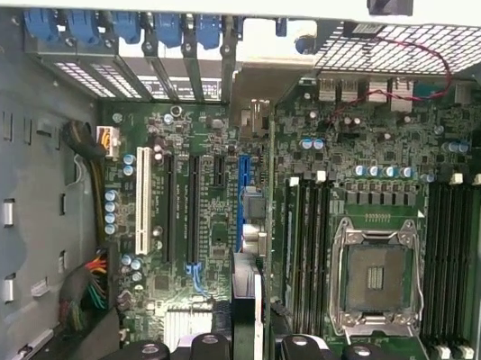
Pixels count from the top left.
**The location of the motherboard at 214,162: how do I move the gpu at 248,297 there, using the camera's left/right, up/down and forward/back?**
left: 0.020 meters; up: 0.067 meters; forward: 0.166 meters

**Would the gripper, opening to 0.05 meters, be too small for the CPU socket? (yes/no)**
yes

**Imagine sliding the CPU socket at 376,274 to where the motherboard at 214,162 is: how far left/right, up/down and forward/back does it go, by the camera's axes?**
left: 0.139 meters; up: 0.096 meters; back: 0.009 meters

